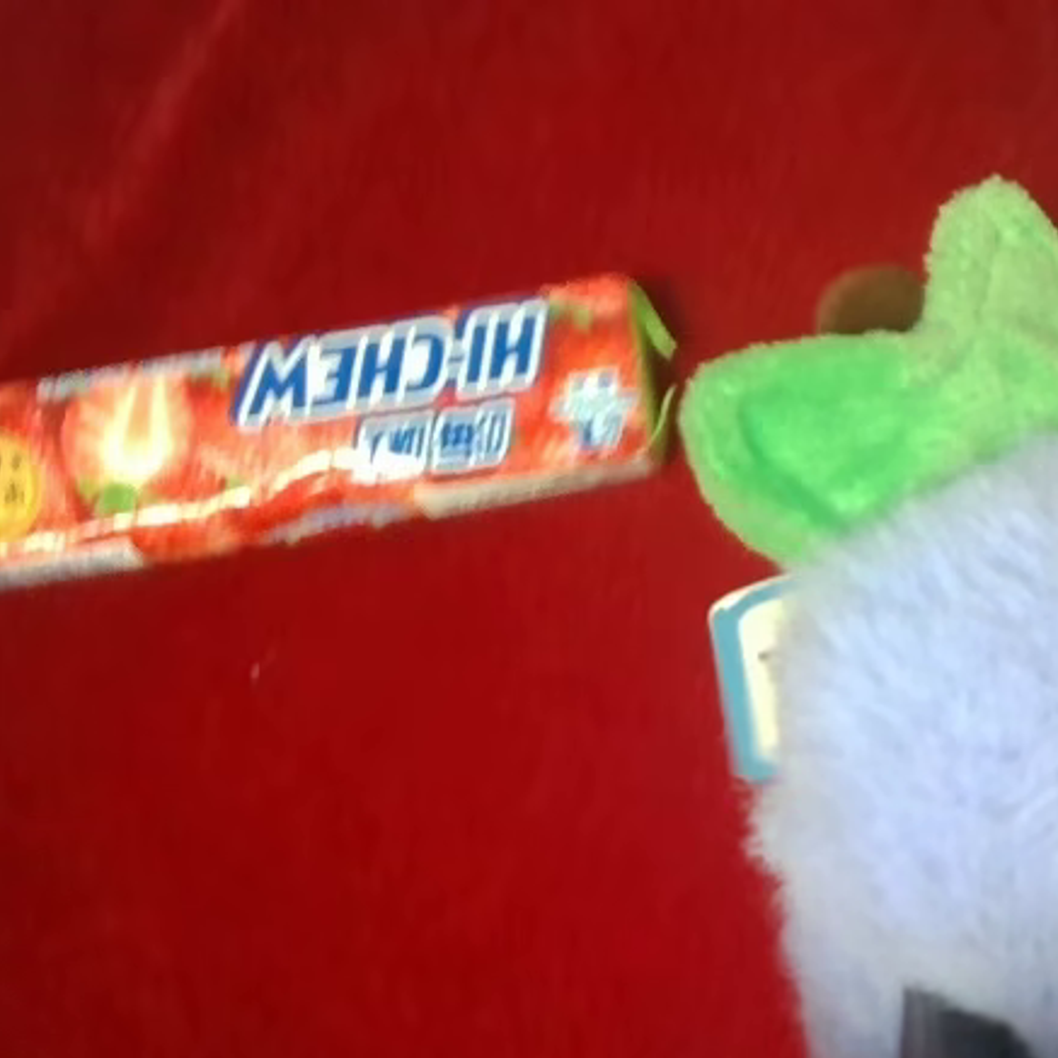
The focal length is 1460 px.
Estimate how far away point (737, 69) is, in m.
0.257
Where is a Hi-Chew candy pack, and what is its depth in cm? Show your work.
Position in the image: (269, 432)
Edge pixels: (260, 345), (295, 541)
Apparent size = sqrt((295 - 260)^2 + (541 - 345)^2) = 199 px
Real size ≈ 3.2 cm
Depth = focal length * real size / apparent size = 1460 * 3.2 / 199 = 23.5 cm
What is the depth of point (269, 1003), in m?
0.235
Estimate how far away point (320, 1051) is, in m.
0.233
